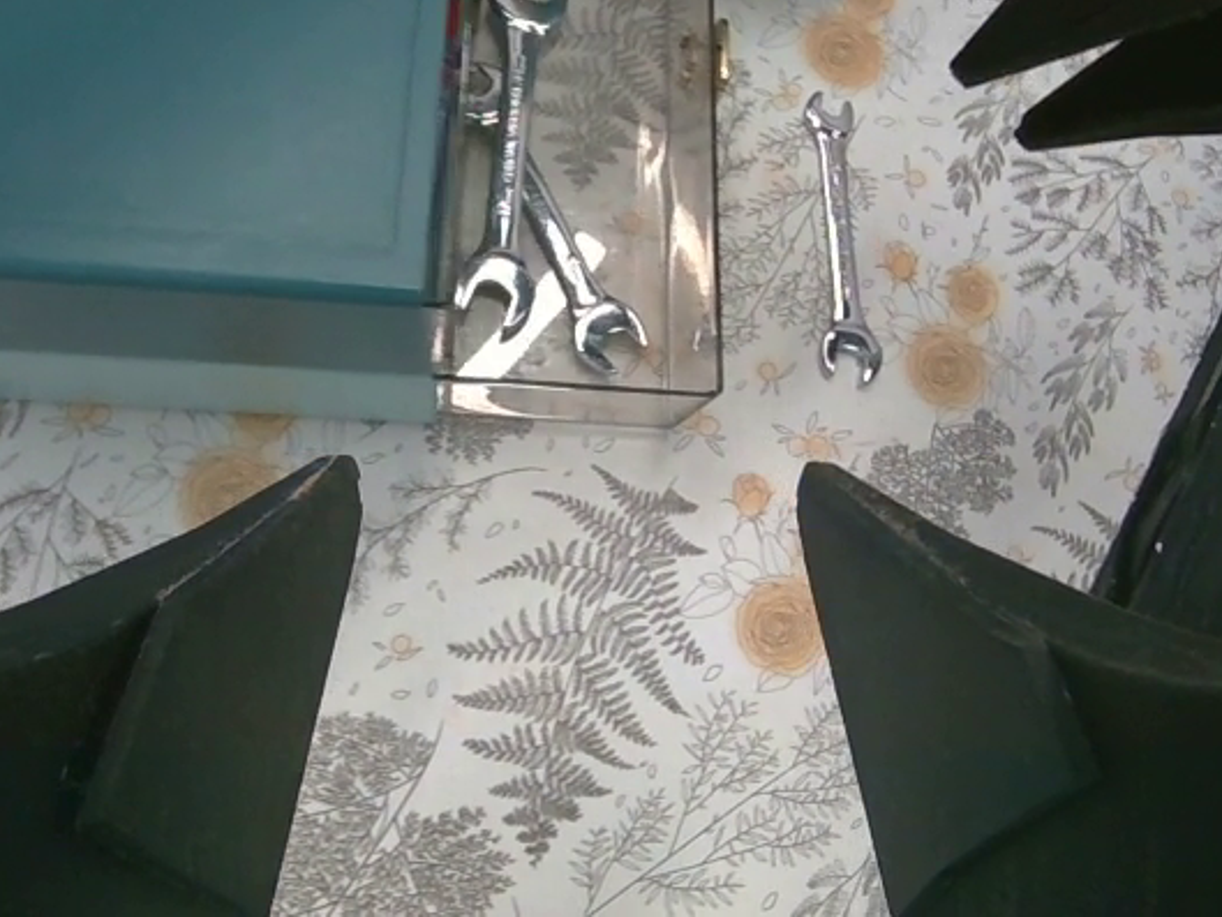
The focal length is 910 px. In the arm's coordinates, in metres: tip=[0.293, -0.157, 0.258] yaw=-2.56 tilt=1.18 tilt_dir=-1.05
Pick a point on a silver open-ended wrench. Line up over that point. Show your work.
Silver open-ended wrench: pixel (599, 317)
Going straight down, the gripper lands at: (503, 580)
Offset right in the picture ~ 0.039 m
Offset up in the picture ~ 0.116 m
Picture right, in the arm's axes = (cos(yaw), sin(yaw)) = (cos(-2.56), sin(-2.56)) = (-0.836, -0.549)
Picture up, in the arm's axes = (-sin(yaw), cos(yaw)) = (0.549, -0.836)
Move = offset right * picture right + offset up * picture up = 0.039 * (-0.836, -0.549) + 0.116 * (0.549, -0.836) = (0.031, -0.118) m
Target = tip + move = (0.293, -0.157) + (0.031, -0.118) = (0.324, -0.275) m
Distance to move = sqrt(0.031**2 + (-0.118)**2) = 0.122 m
Lined up before the move (within 0.02 m)? 0.122 >= 0.02, so no
